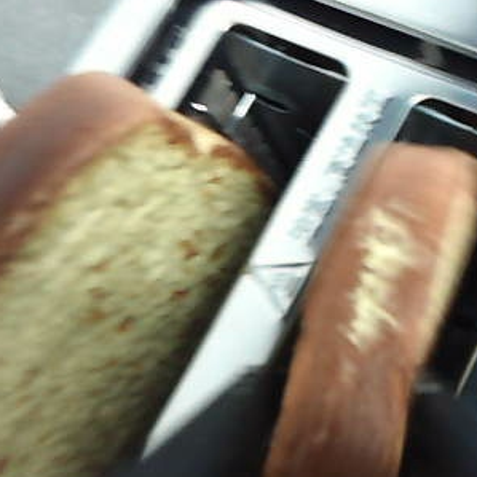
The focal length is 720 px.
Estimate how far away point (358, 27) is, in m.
0.185
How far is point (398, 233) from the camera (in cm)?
11.5
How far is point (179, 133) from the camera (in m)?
0.160
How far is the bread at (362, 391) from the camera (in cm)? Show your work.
Physical size ≈ 1.8 cm
Edge pixels: (290, 369), (408, 405)
Apparent size = √((408 - 290)² + (405 - 369)²) = 123 px
Depth = focal length × physical size / apparent size = 720 × 1.8 / 123 = 10.5 cm
